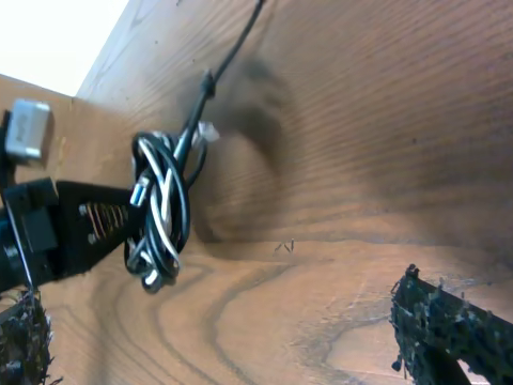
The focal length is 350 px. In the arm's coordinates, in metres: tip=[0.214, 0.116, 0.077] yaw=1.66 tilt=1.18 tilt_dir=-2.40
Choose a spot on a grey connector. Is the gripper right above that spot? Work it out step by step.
Grey connector: at (31, 124)
Where the gripper would land: (393, 325)
Gap right in the image ≈ -0.154 m
Gap up in the image ≈ 0.130 m
Image right, in the arm's axes = (cos(yaw), sin(yaw)) = (cos(1.66), sin(1.66)) = (-0.089, 0.996)
Image up, in the arm's axes = (-sin(yaw), cos(yaw)) = (-0.996, -0.089)
Move = gap right × image right + gap up × image up = -0.154 × (-0.089, 0.996) + 0.130 × (-0.996, -0.089) = (-0.116, -0.165) m
New position = tip + move = (0.214, 0.116) + (-0.116, -0.165) = (0.098, -0.049) m
Distance to move = √((-0.116)² + (-0.165)²) = 0.202 m
Lined up (within 0.02 m)? 0.202 ≥ 0.02, so no
